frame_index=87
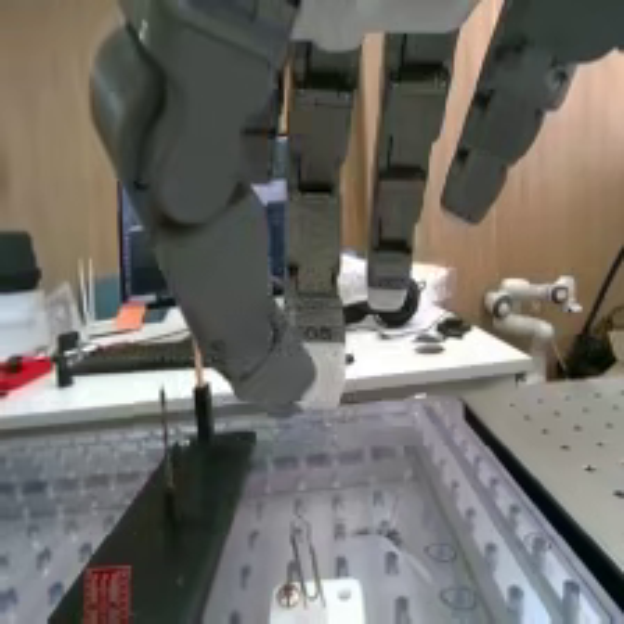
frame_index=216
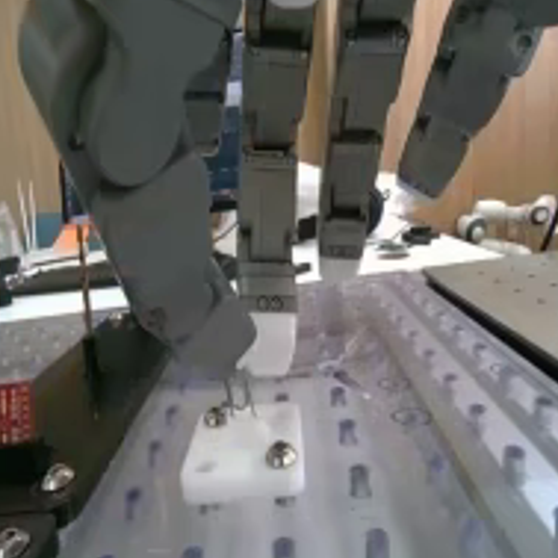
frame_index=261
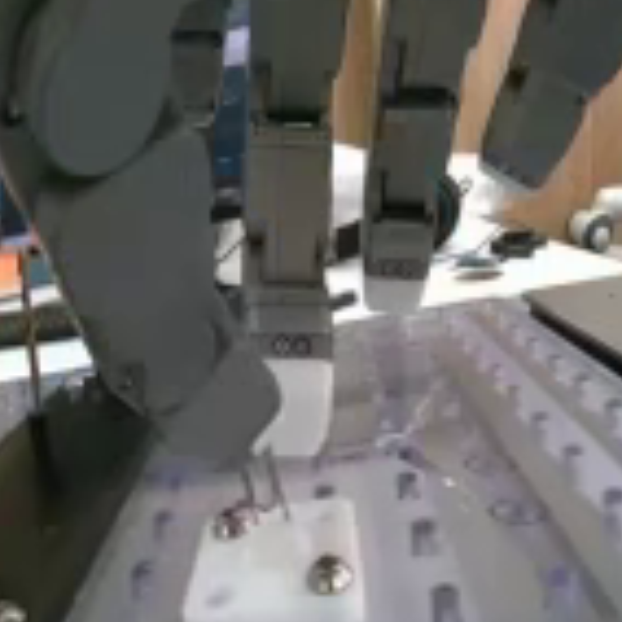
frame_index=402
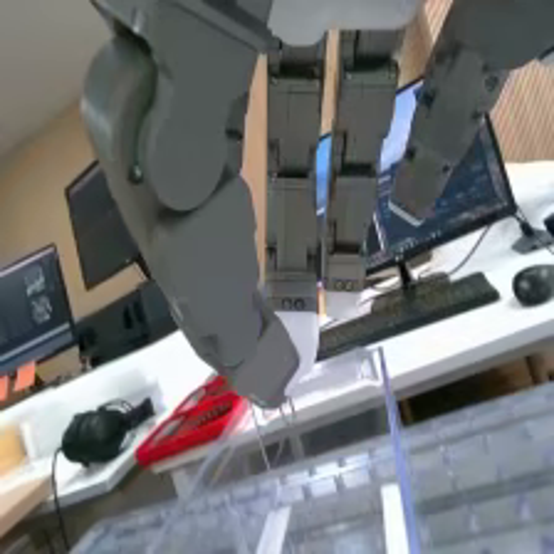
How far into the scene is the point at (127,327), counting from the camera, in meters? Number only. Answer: 0.99
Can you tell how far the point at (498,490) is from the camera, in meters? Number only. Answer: 0.18
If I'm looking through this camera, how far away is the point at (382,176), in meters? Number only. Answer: 0.87
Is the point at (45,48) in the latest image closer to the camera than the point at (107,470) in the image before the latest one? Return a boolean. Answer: false
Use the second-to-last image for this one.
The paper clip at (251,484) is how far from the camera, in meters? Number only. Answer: 0.19
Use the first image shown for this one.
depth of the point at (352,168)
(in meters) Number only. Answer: 2.61
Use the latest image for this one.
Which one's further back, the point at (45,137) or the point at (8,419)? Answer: point at (45,137)
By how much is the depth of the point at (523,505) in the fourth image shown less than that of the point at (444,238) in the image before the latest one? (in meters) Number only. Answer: 0.76
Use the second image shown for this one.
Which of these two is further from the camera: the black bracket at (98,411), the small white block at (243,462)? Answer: black bracket
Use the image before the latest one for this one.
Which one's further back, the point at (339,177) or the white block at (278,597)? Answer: point at (339,177)
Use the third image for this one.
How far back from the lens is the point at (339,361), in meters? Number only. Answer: 0.30
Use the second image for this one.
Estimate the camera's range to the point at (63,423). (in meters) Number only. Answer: 0.17
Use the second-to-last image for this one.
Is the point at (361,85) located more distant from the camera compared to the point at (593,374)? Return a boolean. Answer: true
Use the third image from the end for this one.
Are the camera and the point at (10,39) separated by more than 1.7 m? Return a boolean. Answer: true
